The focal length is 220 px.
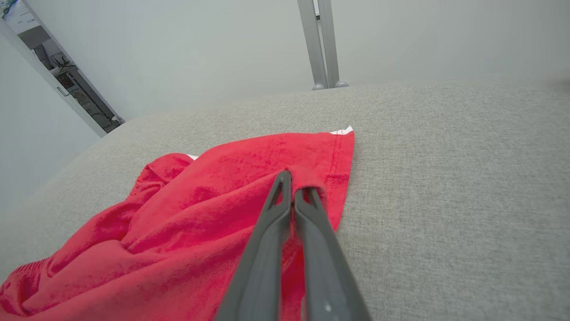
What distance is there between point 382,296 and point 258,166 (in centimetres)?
12.1

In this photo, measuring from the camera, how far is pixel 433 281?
12.3 cm

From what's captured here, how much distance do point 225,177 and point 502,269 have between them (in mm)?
184

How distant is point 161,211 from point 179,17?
70.3cm

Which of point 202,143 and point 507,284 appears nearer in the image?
point 507,284

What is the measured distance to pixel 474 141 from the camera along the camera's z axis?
188mm

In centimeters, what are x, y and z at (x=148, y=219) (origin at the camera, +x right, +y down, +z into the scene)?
(-10.0, 4.5, 16.0)

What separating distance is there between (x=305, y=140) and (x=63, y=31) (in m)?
1.130

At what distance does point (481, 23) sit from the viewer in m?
0.457

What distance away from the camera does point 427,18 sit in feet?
1.581

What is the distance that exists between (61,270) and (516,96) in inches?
17.11

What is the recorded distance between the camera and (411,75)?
0.572 metres

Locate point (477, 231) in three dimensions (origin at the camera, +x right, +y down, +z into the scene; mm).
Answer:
(123, 46, 135)

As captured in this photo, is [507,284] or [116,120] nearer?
[507,284]

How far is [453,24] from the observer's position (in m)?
0.475

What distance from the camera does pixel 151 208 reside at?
16.6cm

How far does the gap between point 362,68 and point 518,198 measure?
53.9 cm

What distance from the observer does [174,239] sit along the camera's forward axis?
5.60 inches

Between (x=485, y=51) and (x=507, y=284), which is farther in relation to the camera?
(x=485, y=51)

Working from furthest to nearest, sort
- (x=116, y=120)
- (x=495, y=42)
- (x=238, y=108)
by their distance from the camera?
(x=116, y=120) > (x=495, y=42) > (x=238, y=108)

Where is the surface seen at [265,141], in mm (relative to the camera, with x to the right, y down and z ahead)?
(-16, -15, 198)

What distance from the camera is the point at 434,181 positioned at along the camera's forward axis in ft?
0.553

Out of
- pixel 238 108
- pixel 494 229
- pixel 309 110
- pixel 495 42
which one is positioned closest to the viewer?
pixel 494 229
